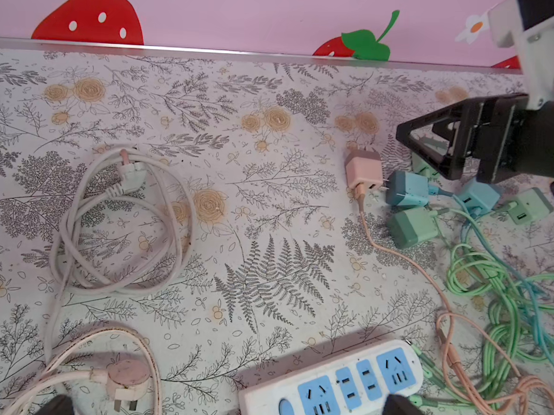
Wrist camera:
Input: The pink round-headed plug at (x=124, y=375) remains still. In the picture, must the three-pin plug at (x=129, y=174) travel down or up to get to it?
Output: Down.
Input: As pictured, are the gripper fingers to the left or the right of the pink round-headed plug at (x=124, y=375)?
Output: Right.
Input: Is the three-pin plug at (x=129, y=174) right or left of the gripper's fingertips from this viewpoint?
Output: Left.
